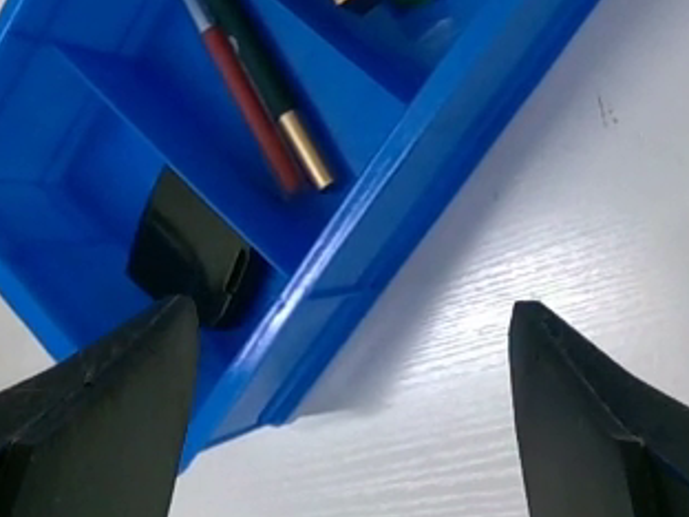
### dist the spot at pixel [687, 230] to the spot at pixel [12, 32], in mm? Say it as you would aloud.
Two hundred ninety-seven millimetres.

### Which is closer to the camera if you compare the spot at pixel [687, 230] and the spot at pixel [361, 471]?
The spot at pixel [687, 230].

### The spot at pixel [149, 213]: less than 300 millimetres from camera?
No.

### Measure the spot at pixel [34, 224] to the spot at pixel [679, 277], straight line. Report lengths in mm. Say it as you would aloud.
Two hundred ninety-four millimetres.

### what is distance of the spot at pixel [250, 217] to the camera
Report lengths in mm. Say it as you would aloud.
Three hundred sixty-eight millimetres.

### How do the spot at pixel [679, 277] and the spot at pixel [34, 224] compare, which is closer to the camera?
The spot at pixel [679, 277].

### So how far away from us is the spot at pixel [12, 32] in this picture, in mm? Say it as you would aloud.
Three hundred eighty millimetres.

